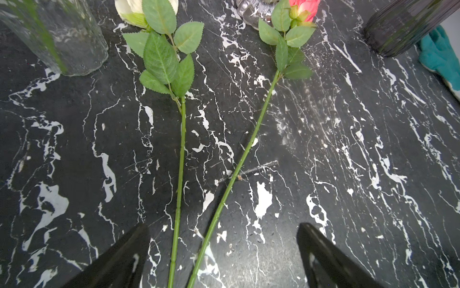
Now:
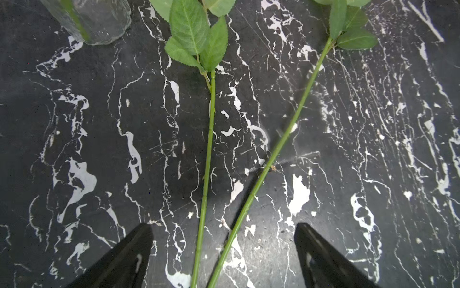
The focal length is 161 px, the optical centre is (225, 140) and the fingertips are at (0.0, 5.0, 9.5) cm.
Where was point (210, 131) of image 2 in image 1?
[182, 148]
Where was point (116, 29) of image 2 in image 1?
[94, 63]
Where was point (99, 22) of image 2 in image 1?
[77, 57]
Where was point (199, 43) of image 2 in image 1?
[170, 75]
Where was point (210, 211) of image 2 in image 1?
[184, 222]
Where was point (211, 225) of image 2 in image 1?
[184, 235]
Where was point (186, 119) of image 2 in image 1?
[160, 138]
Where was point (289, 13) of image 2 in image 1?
[245, 50]
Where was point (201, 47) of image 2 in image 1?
[172, 78]
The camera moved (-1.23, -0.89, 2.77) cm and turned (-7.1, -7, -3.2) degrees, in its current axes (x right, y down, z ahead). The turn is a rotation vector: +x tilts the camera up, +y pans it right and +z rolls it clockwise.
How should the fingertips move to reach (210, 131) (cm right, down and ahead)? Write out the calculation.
In image 1: (182, 148)
Lens distortion: small
Without the rotation = (182, 148) rotated by (7.1, 7, 3.2) degrees = (203, 126)
Disparity in x = 203 - 210 = -7 px, too small to triangulate
Depth ≈ 18.3 cm
Right of the camera = (x - centre x) · depth / focal length = (210 - 225) · 18.3 / 161 = -1.7 cm
Down from the camera = (y - centre y) · depth / focal length = (131 - 140) · 18.3 / 161 = -1.0 cm
From the fingertips = (right, down, depth) - fingertips = (-1.7, -1.0, 18.3) - (0.0, 5.0, 9.5) = (-1.7, -6.0, 8.8) cm
Would the fingertips close on that exact spot? no
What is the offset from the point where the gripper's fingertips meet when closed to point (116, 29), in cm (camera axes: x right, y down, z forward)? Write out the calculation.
In image 1: (94, 63)
Lens distortion: small
Without the rotation = (94, 63) rotated by (7.1, 7, 3.2) degrees = (121, 38)
Disparity in y = 38 - 29 = 9 px, too small to triangulate
Depth ≈ 18.4 cm
Right of the camera ≈ -12.4 cm
Down from the camera ≈ -11.9 cm
From the fingertips = (right, down, depth) - fingertips = (-12.4, -11.9, 18.4) - (0.0, 5.0, 9.5) = (-12.4, -16.9, 8.9) cm
Would the fingertips close on that exact spot? no
